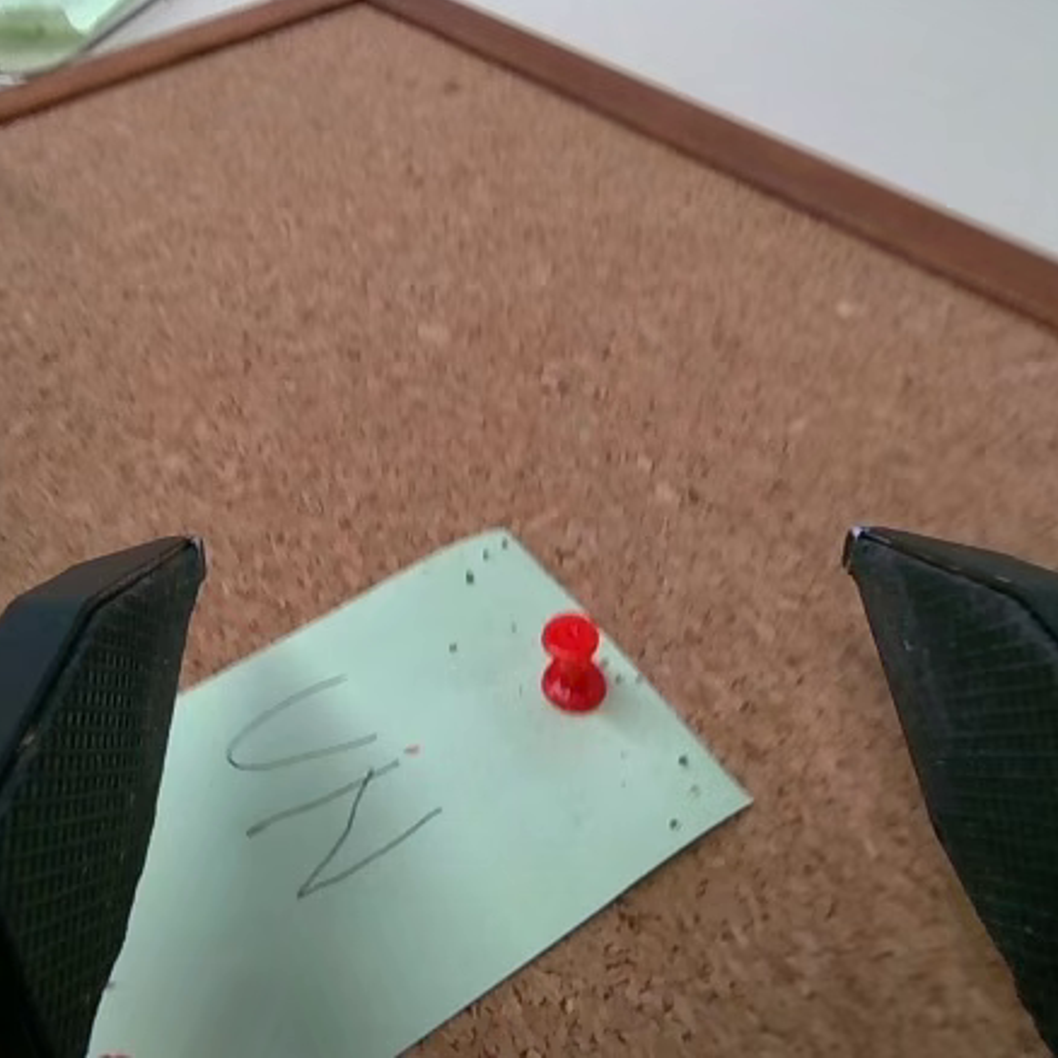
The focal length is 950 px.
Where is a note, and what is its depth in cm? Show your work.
Pixel: (399, 853)
Opposite edges: (235, 665), (475, 1001)
Span in the image = sqrt((475 - 235)**2 + (1001 - 665)**2) = 413 px
Actual span ~ 5.1 cm
Distance from the camera = focal length * actual span / span in the image = 950 * 5.1 / 413 = 11.7 cm
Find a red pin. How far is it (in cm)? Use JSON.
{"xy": [571, 663], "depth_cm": 11.6}
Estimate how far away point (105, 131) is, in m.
0.24
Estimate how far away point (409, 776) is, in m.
0.12
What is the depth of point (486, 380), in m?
0.17
